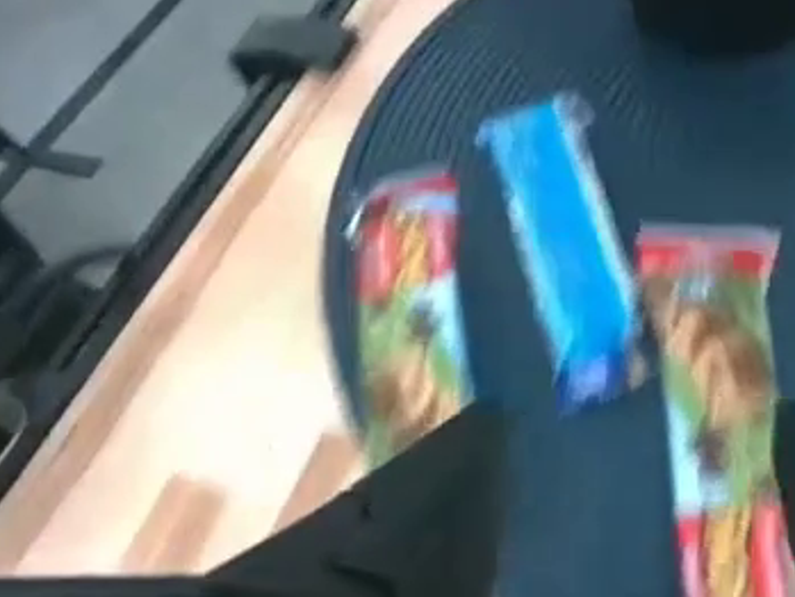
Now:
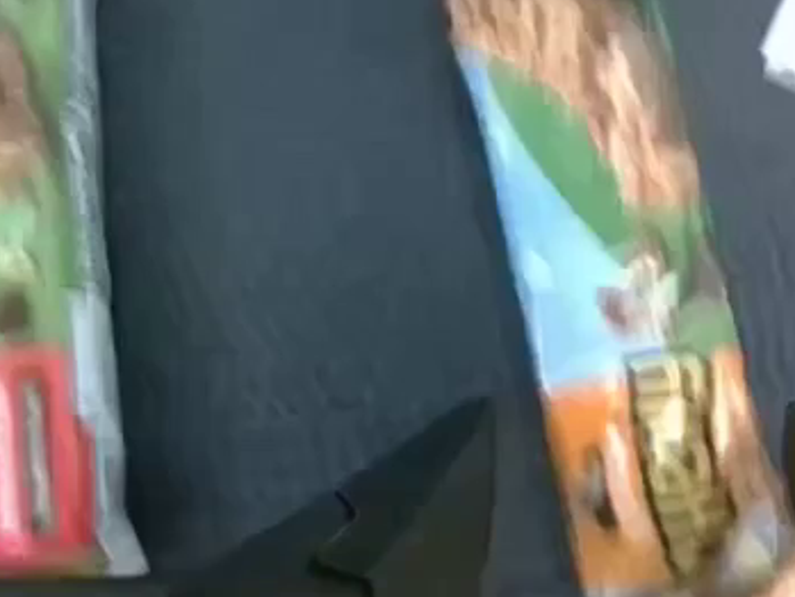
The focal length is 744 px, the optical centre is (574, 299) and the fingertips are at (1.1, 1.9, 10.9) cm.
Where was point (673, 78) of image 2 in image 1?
out of view
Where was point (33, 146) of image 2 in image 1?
[764, 393]
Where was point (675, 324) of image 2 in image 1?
out of view
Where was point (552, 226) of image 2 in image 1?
out of view
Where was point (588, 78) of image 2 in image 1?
out of view
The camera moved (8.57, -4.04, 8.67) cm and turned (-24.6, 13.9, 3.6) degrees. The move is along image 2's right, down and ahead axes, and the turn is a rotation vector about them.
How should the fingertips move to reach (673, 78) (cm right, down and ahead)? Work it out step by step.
Match in image 1: out of view, so can't triangulate
Depth ≈ 12.5 cm
Right of the camera = (x − centre x) × depth ÷ focal length = (673 − 574) × 12.5 ÷ 744 = 1.7 cm
Down from the camera = (y − centre y) × depth ÷ focal length = (78 − 299) × 12.5 ÷ 744 = -3.7 cm
From the fingertips = (right, down, depth) − fingertips = (1.7, -3.7, 12.5) − (1.1, 1.9, 10.9) = (0.6, -5.6, 1.6) cm
Between the fingers? no
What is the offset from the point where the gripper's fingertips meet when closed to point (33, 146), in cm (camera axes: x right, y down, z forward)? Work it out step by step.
Match in image 1: (764, 393)
Lens distortion: small
Corrected for the turn = (764, 393) rotated by (24.6, -13.9, -3.6) degrees = (576, 60)
Disparity in x = 576 − 33 = 543 px
Pixels from centre = 576 − 574 = 2 px
Depth = (focal length × move right − pixels from centre × move ahead) ÷ disparity = (744 × 8.57 − 2 × 8.67) ÷ 543 = (6376.08 − 17.34) ÷ 543 = 6358.74 ÷ 543 = 11.7 cm
Right of the camera = (x − centre x) × depth ÷ focal length = (33 − 574) × 11.7 ÷ 744 = -8.5 cm
Down from the camera = (y − centre y) × depth ÷ focal length = (146 − 299) × 11.7 ÷ 744 = -2.4 cm
From the fingertips = (right, down, depth) − fingertips = (-8.5, -2.4, 11.7) − (1.1, 1.9, 10.9) = (-9.6, -4.3, 0.8) cm
Between the fingers? no
